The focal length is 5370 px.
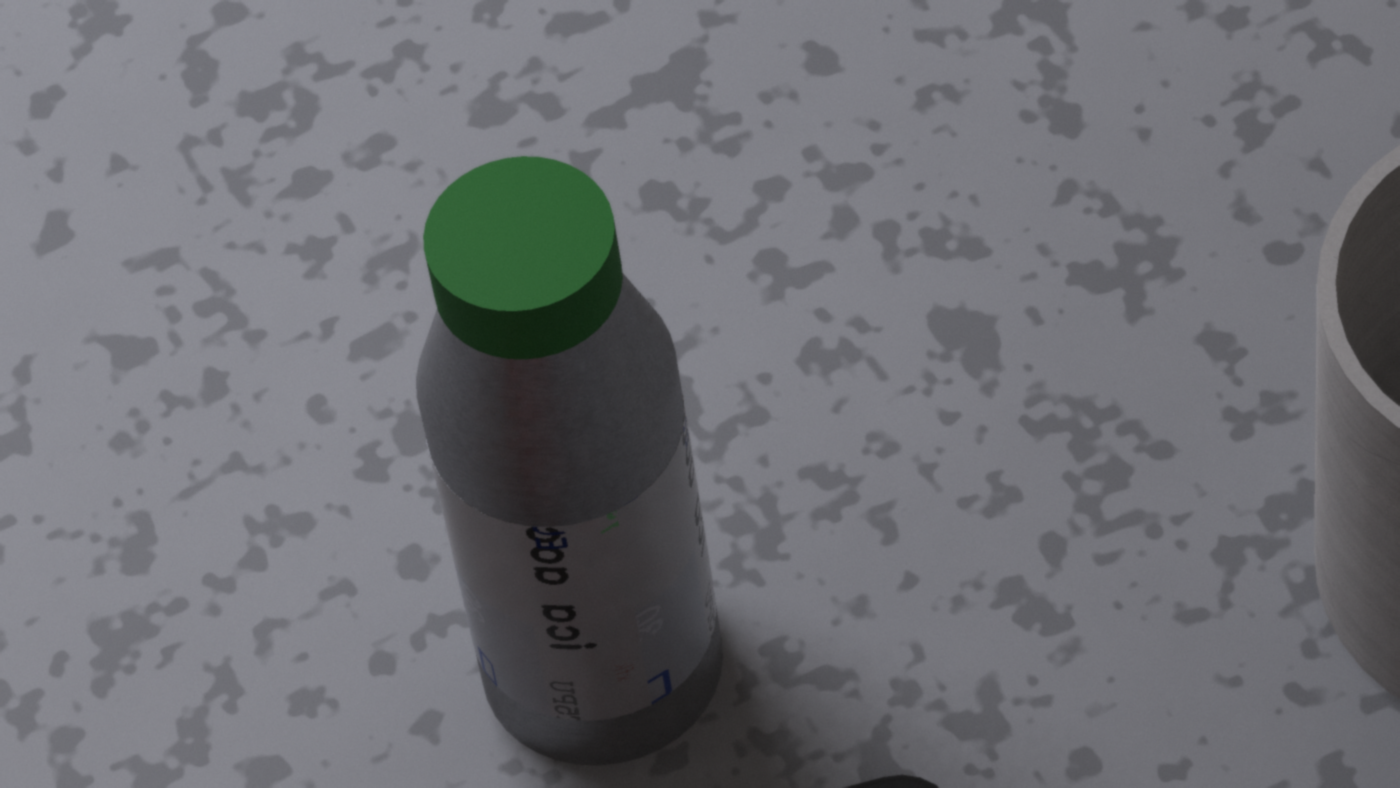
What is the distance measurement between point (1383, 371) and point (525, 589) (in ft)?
0.520

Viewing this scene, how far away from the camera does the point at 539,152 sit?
100.4cm

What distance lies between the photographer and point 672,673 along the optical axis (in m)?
0.912

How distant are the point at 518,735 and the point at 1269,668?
130 mm

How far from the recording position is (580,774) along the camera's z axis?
0.926 m

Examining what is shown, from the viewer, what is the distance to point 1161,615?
36.77 inches

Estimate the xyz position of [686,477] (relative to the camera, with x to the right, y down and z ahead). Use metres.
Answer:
(-0.002, 0.014, 0.882)

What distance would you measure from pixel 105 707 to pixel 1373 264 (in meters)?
0.234

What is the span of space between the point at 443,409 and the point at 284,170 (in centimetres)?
16.1

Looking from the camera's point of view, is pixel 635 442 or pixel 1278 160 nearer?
pixel 635 442

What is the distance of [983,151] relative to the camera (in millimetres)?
995

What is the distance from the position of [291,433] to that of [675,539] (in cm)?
11.2

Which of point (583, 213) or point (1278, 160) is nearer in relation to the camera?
point (583, 213)

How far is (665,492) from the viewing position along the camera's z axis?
2.868 ft

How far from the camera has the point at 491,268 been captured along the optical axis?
2.731 ft

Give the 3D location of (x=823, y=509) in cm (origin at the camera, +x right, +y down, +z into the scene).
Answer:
(2.2, 2.0, 95.3)

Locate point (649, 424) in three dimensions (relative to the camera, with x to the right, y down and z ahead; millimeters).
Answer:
(-8, 5, 858)

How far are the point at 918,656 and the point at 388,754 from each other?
0.094 m

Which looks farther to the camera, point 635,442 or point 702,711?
point 702,711

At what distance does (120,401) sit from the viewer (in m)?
0.980

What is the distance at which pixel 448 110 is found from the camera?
3.320 ft
